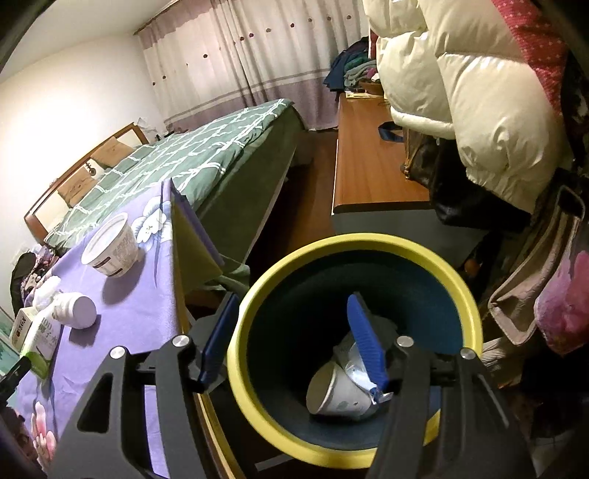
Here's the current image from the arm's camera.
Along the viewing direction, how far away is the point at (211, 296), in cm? 77.1 cm.
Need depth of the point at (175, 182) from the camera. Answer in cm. Approximately 90.4 cm.
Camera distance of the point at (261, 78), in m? I'd say 2.244 m.
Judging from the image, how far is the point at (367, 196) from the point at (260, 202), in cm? They're about 70.6 cm apart.
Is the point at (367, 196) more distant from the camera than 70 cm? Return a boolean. False
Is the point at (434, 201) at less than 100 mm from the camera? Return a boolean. False
